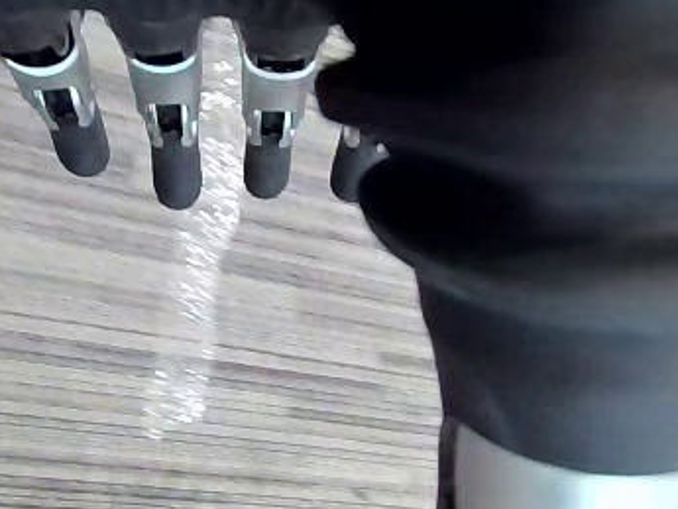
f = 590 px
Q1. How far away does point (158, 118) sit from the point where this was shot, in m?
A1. Depth: 0.160 meters.

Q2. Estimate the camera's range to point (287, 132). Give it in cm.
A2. Roughly 16.4 centimeters from the viewpoint.

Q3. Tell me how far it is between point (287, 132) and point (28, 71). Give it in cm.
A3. I get 6.8 centimeters.

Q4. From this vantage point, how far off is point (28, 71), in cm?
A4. Depth: 12.4 centimeters.

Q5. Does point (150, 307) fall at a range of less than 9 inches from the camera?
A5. no

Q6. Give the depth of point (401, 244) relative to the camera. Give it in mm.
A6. Close to 71 millimeters.

